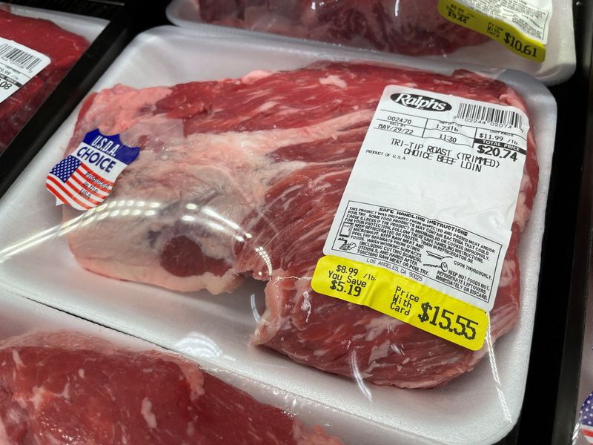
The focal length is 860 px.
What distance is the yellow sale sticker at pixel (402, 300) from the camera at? 28.4 centimeters
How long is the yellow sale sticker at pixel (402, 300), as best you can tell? 6.0 centimeters
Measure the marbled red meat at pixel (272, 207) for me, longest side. 17.6 centimeters
